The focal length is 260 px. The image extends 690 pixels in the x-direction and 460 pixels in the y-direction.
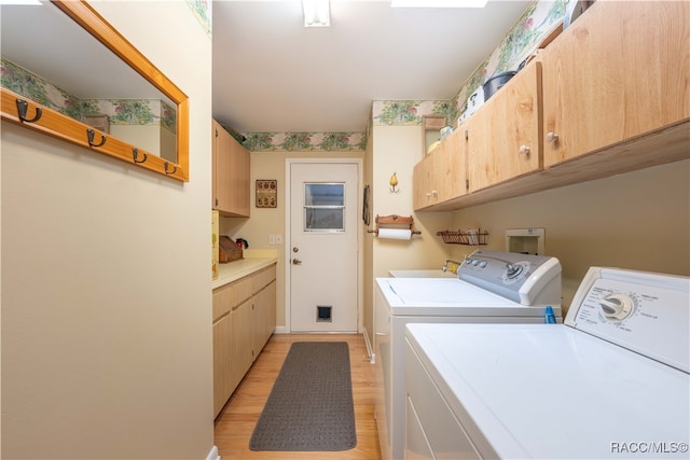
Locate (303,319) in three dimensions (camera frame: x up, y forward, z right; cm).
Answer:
(-108, 314, -50)

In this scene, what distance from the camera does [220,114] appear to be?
2.63 m

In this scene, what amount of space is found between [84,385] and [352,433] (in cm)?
141

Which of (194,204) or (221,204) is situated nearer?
(194,204)

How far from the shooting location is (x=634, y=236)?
2.92 feet

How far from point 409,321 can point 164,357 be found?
943 mm

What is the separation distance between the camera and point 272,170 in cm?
312

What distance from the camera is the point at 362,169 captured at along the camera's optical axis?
3.12 m

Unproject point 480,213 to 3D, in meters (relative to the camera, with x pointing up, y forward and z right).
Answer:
(0.12, 1.91, 0.99)

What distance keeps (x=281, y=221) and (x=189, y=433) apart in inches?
88.1

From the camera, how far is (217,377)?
1.60m

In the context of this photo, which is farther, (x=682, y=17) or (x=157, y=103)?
(x=157, y=103)

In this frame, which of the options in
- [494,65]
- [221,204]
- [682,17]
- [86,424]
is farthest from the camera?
[221,204]

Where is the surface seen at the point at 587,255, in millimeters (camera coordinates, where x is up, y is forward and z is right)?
(-107, 1071, 999)

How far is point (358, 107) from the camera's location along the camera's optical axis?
2467 millimetres

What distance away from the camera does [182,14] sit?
104 cm

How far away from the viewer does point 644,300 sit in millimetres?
684

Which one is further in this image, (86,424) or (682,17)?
(86,424)

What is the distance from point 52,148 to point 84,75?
0.79ft

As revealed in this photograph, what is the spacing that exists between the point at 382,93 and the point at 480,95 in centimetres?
113

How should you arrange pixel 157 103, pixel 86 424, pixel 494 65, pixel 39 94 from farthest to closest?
pixel 494 65 > pixel 157 103 > pixel 86 424 > pixel 39 94

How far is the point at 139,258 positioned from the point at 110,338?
9.5 inches

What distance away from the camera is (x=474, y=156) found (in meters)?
1.24
